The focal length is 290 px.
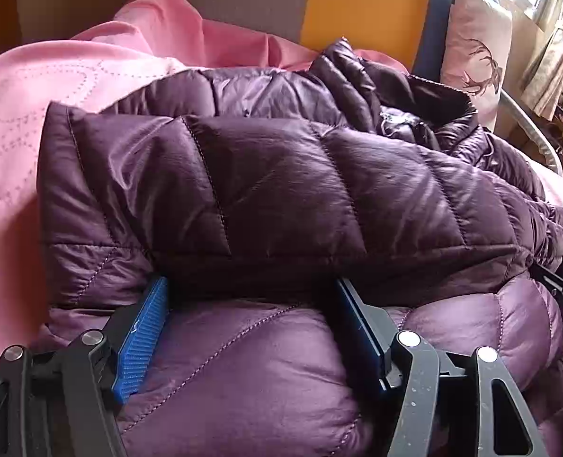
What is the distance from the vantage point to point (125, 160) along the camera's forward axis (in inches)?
3.91

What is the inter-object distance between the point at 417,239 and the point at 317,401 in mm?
74

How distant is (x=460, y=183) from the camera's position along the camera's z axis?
128 mm

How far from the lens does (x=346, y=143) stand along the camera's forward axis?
12.2cm

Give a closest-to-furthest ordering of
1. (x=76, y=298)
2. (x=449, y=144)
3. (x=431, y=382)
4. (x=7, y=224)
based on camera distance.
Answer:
1. (x=431, y=382)
2. (x=76, y=298)
3. (x=7, y=224)
4. (x=449, y=144)

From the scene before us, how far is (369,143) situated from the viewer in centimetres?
12.5

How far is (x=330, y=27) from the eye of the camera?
0.672 m

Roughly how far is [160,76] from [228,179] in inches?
7.17

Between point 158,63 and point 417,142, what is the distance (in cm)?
24.8

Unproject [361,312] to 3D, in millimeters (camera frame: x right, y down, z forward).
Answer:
(27, 28, 90)

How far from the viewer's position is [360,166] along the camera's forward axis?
0.382ft

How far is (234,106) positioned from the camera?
15.3 cm

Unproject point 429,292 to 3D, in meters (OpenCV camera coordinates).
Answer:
(0.067, 0.029, 0.117)

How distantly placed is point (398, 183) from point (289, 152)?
49mm

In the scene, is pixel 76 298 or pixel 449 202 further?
pixel 449 202

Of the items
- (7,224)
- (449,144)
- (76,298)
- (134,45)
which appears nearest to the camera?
(76,298)

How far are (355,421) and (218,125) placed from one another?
0.118 metres

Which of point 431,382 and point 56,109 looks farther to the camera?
point 56,109

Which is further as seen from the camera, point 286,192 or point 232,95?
point 232,95

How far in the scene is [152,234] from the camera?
0.098 metres

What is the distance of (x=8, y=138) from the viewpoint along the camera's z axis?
0.135 meters

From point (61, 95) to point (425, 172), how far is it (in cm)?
27.0

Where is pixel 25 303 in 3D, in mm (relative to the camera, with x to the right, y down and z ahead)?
(-115, 37, 91)
